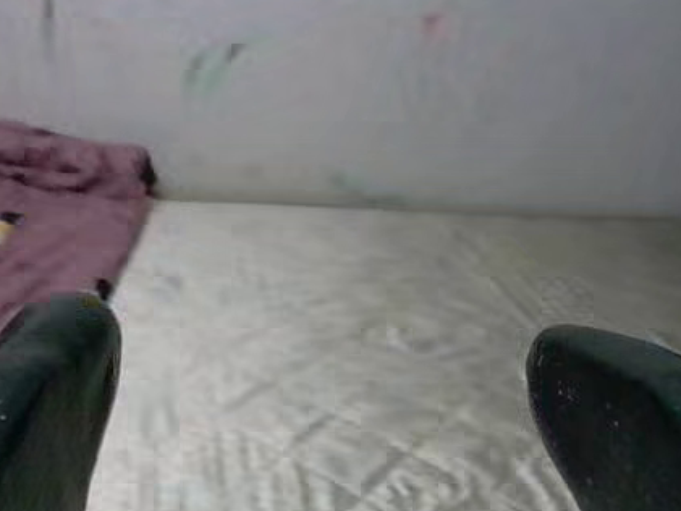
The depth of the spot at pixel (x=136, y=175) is 1.22 m.
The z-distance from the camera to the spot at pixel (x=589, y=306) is 1.11 m.
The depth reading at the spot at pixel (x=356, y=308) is 1.01 m.
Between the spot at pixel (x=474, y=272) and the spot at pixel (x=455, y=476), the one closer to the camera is the spot at pixel (x=455, y=476).
